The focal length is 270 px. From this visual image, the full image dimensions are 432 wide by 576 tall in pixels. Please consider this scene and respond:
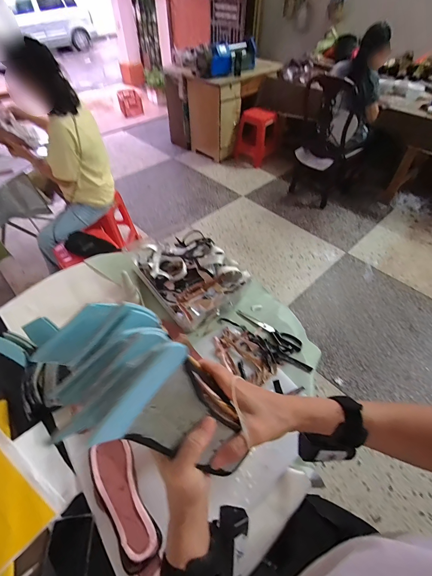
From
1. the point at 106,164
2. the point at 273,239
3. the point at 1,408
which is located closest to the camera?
the point at 1,408

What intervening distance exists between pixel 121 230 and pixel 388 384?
1.909 m

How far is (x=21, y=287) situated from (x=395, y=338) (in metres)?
2.321

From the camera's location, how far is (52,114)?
4.026 feet

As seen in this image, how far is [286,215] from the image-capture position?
94.00 inches

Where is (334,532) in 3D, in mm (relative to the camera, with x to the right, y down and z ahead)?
(181, 372, 417)

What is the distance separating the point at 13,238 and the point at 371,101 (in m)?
2.646

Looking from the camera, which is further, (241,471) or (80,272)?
(80,272)

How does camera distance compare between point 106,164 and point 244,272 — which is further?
point 106,164

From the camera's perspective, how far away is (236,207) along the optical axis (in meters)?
2.345

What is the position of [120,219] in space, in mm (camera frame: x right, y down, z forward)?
(-683, -487, 1959)

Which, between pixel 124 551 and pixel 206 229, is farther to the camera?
pixel 206 229

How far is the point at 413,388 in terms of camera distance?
141.4cm

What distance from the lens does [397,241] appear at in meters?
2.110

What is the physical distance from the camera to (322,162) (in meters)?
2.091

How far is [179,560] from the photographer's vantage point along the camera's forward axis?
256 millimetres

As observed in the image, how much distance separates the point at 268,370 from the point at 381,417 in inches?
16.50

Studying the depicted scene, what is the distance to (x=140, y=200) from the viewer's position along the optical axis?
7.954 ft

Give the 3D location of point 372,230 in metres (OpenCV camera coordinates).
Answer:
(1.273, -0.467, 2.234)

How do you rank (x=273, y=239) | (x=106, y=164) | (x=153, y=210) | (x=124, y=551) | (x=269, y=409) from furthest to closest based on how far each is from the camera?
(x=153, y=210), (x=273, y=239), (x=106, y=164), (x=124, y=551), (x=269, y=409)

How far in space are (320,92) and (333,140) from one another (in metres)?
0.329

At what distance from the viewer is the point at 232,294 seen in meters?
0.833

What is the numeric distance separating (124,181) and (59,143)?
51.49 inches
